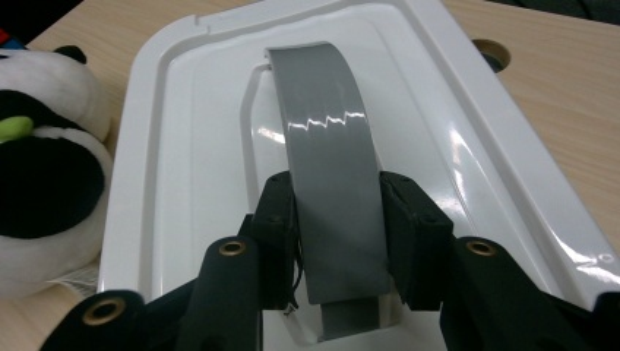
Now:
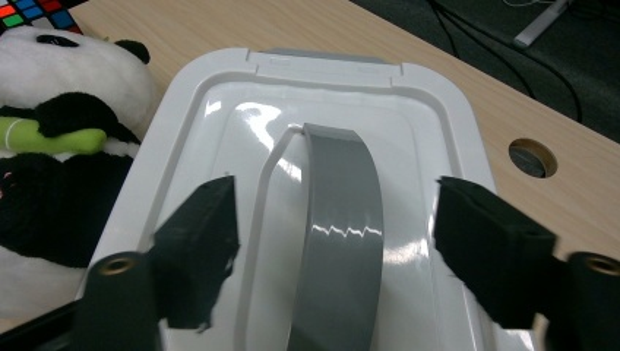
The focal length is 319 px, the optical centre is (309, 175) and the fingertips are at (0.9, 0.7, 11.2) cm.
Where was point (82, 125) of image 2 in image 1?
[5, 115]
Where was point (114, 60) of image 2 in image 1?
[45, 62]
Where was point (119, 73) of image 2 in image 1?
[50, 72]
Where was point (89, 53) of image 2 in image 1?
[18, 60]
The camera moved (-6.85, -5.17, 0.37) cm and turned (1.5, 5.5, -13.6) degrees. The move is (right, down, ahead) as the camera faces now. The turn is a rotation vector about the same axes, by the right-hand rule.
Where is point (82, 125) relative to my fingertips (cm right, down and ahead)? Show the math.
In image 1: (5, 115)
Lens distortion: small
With the camera's turn undone = (5, 115) rotated by (-1.5, -5.5, 13.6) degrees = (-31, 38)
Disparity in x = -31 - 82 = -113 px
Pixels from centre = -31 - 309 = -340 px
Depth = (focal length * move right - pixels from centre * move ahead) / disparity = (319 * (-6.85) - (-340) * 0.37) / (-113) = (-2185.15 - (-125.8)) / (-113) = -2059.35 / (-113) = 18.2 cm
Right of the camera ≈ -13.1 cm
Down from the camera ≈ -2.9 cm
From the fingertips = (right, down, depth) - fingertips = (-13.1, -2.9, 18.2) - (0.9, 0.7, 11.2) = (-14.0, -3.6, 7.0) cm
Between the fingers? no
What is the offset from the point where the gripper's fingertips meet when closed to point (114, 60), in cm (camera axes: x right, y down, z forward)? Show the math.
In image 1: (45, 62)
Lens distortion: small
With the camera's turn undone = (45, 62) rotated by (-1.5, -5.5, 13.6) degrees = (30, -5)
Disparity in x = 30 - 114 = -84 px
Pixels from centre = 30 - 309 = -279 px
Depth = (focal length * move right - pixels from centre * move ahead) / disparity = (319 * (-6.85) - (-279) * 0.37) / (-84) = (-2185.15 - (-103.23)) / (-84) = -2081.92 / (-84) = 24.8 cm
Right of the camera = (x - centre x) * depth / focal length = (114 - 309) * 24.8 / 319 = -15.2 cm
Down from the camera = (y - centre y) * depth / focal length = (60 - 175) * 24.8 / 319 = -8.9 cm
From the fingertips = (right, down, depth) - fingertips = (-15.2, -8.9, 24.8) - (0.9, 0.7, 11.2) = (-16.1, -9.6, 13.6) cm
Between the fingers? no
